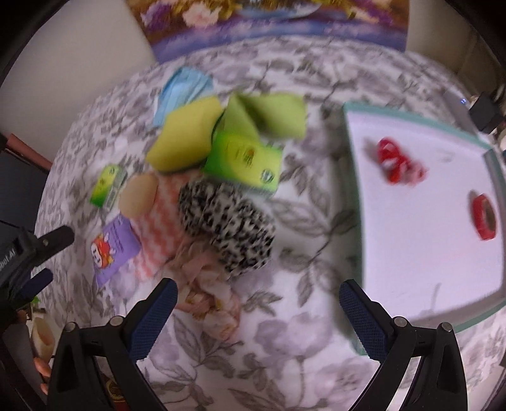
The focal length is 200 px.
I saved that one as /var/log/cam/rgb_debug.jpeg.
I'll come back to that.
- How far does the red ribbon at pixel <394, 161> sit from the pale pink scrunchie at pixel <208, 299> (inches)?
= 8.2
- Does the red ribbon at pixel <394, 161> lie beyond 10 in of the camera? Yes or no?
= no
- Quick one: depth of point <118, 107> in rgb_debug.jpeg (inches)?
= 12.2
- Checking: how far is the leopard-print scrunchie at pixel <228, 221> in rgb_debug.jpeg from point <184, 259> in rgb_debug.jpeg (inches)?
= 2.1
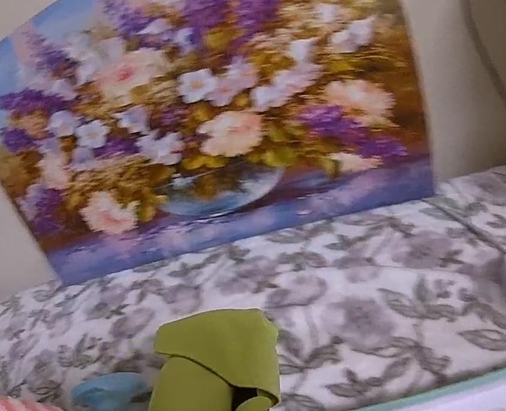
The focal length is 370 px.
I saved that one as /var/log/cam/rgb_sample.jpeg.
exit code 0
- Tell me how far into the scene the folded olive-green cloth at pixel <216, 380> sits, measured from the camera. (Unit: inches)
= 3.4
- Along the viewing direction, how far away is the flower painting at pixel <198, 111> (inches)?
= 16.8
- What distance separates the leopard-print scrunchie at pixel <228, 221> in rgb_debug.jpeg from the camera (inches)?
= 5.5
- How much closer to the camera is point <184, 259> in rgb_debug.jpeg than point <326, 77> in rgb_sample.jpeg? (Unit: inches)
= 9.8
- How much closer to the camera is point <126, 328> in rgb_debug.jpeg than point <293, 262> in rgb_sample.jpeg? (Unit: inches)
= 14.9
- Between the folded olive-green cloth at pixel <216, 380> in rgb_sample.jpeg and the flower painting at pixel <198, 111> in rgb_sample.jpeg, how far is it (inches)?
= 14.9
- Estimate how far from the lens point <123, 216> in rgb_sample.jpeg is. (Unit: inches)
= 19.3
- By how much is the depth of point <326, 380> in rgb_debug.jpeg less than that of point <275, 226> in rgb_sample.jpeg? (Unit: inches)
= 14.3
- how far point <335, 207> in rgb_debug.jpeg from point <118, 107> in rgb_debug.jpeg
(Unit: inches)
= 19.4
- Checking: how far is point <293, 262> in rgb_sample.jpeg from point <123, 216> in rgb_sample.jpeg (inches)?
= 9.4
